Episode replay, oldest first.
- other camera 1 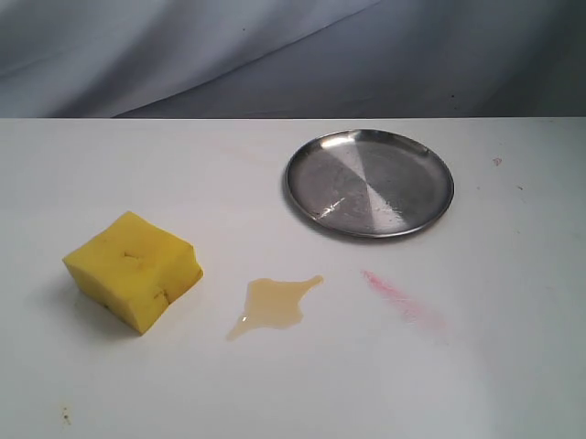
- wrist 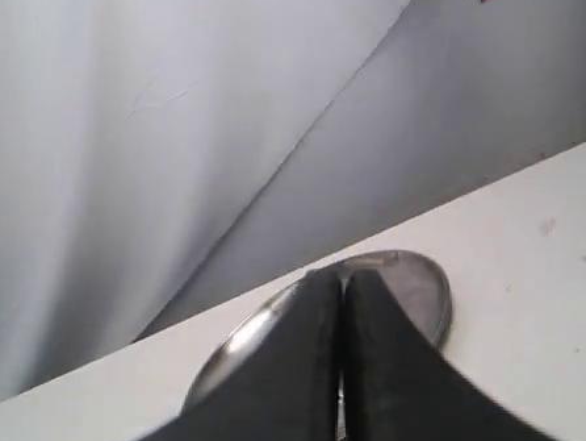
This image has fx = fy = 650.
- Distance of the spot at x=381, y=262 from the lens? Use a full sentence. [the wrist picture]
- From where the picture was taken, the spot at x=381, y=262 is about 64 centimetres away.
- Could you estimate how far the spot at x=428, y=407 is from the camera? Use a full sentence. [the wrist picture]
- The spot at x=428, y=407 has a depth from the camera of 8 centimetres.
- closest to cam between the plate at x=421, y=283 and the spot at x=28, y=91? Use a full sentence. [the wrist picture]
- In the comparison between the plate at x=421, y=283 and the spot at x=28, y=91, the closer to the camera is the plate at x=421, y=283.
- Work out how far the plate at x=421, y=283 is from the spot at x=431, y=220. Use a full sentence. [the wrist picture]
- Between the plate at x=421, y=283 and the spot at x=431, y=220, the distance is 15 centimetres.
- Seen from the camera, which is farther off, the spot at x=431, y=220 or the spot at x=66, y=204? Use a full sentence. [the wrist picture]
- When the spot at x=431, y=220 and the spot at x=66, y=204 are compared by camera distance, the farther is the spot at x=66, y=204.
